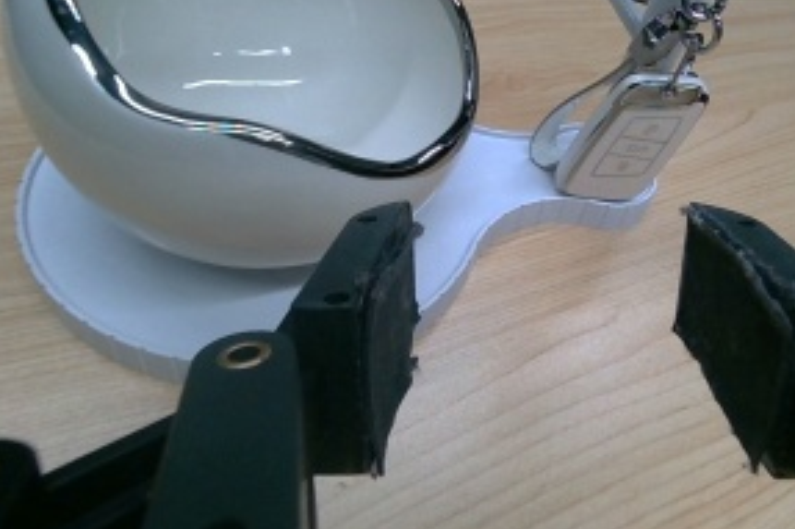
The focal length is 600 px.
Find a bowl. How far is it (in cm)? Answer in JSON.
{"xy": [242, 56], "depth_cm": 22.5}
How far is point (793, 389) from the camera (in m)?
0.07
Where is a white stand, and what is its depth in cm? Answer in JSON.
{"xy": [150, 306], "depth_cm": 19.2}
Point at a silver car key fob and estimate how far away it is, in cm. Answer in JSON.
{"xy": [627, 142], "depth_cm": 23.8}
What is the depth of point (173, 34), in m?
0.21
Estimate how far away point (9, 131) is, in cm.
24.4
